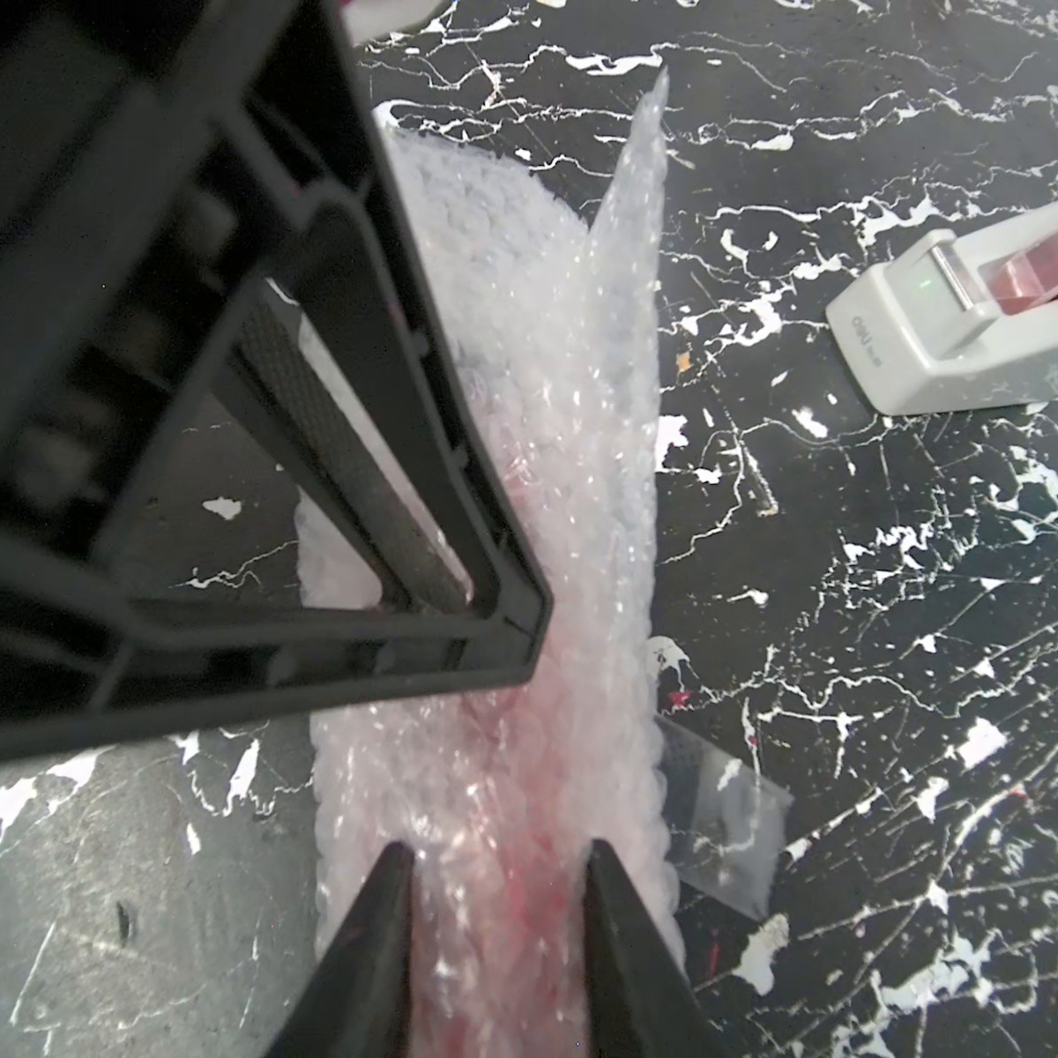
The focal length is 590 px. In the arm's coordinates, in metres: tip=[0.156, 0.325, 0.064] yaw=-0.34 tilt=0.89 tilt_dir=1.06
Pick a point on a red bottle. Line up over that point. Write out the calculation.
Red bottle: pixel (524, 915)
Going straight down, the gripper lands at: (499, 870)
Error right in the image: about 0.004 m
Error up in the image: about -0.006 m
Image right, in the arm's axes = (cos(yaw), sin(yaw)) = (cos(-0.34), sin(-0.34)) = (0.943, -0.333)
Image up, in the arm's axes = (-sin(yaw), cos(yaw)) = (0.333, 0.943)
Move = error right * image right + error up * image up = 0.004 * (0.943, -0.333) + (-0.006) * (0.333, 0.943) = (0.002, -0.007) m
Goal = tip + move = (0.156, 0.325) + (0.002, -0.007) = (0.158, 0.318) m
Length of the move = sqrt(0.002^2 + (-0.007)^2) = 0.007 m
Lined up already (within 0.02 m)? 0.007 < 0.02, so yes
